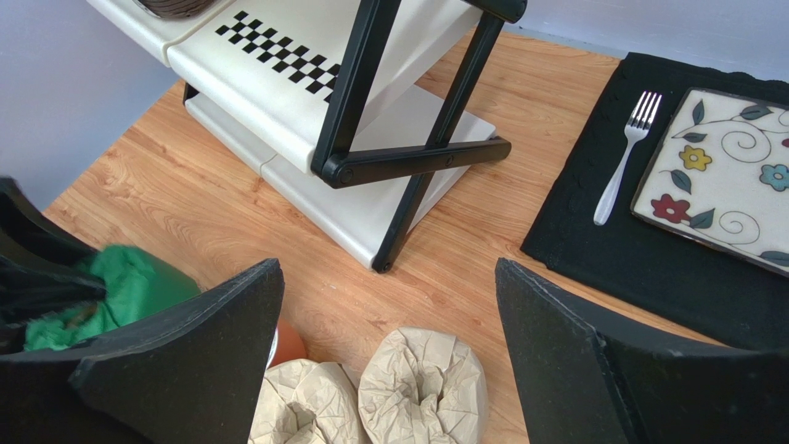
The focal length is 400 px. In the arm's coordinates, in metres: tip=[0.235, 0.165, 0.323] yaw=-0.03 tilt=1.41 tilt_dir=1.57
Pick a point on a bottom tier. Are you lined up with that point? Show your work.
Bottom tier: pixel (352, 211)
Spot straight below the gripper: (433, 363)
Error right in the picture ~ -0.100 m
Error up in the picture ~ 0.203 m
Picture right, in the arm's axes = (cos(yaw), sin(yaw)) = (cos(-0.03), sin(-0.03)) = (1.000, -0.030)
Picture up, in the arm's axes = (-sin(yaw), cos(yaw)) = (0.030, 1.000)
Move = error right * picture right + error up * picture up = -0.100 * (1.000, -0.030) + 0.203 * (0.030, 1.000) = (-0.094, 0.206) m
Target = tip + move = (0.235, 0.165) + (-0.094, 0.206) = (0.141, 0.371) m
Distance to move = sqrt((-0.094)**2 + 0.206**2) = 0.226 m
Lined up (within 0.02 m)? 0.226 >= 0.02, so no
